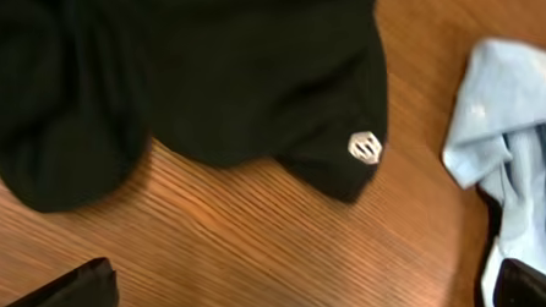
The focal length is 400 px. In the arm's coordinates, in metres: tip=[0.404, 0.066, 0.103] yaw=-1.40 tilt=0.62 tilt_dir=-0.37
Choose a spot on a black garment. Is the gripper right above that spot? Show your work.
Black garment: at (116, 26)
Spot straight below the gripper: (228, 215)
Error right in the picture ~ -0.052 m
Error up in the picture ~ 0.081 m
Picture right, in the arm's axes = (cos(yaw), sin(yaw)) = (cos(-1.40), sin(-1.40)) = (0.170, -0.985)
Picture up, in the arm's axes = (-sin(yaw), cos(yaw)) = (0.985, 0.170)
Move = error right * picture right + error up * picture up = -0.052 * (0.170, -0.985) + 0.081 * (0.985, 0.170) = (0.071, 0.065) m
Target = tip + move = (0.404, 0.066) + (0.071, 0.065) = (0.475, 0.131) m
Distance to move = sqrt(0.071**2 + 0.065**2) = 0.096 m
Lined up (within 0.02 m)? 0.096 >= 0.02, so no
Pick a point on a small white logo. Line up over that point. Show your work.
Small white logo: at (364, 143)
Spot straight below the gripper: (228, 215)
Error right in the picture ~ 0.069 m
Error up in the picture ~ 0.039 m
Picture right, in the arm's axes = (cos(yaw), sin(yaw)) = (cos(-1.40), sin(-1.40)) = (0.170, -0.985)
Picture up, in the arm's axes = (-sin(yaw), cos(yaw)) = (0.985, 0.170)
Move = error right * picture right + error up * picture up = 0.069 * (0.170, -0.985) + 0.039 * (0.985, 0.170) = (0.050, -0.061) m
Target = tip + move = (0.404, 0.066) + (0.050, -0.061) = (0.454, 0.005) m
Distance to move = sqrt(0.050**2 + (-0.061)**2) = 0.079 m
Lined up already (within 0.02 m)? 0.079 >= 0.02, so no
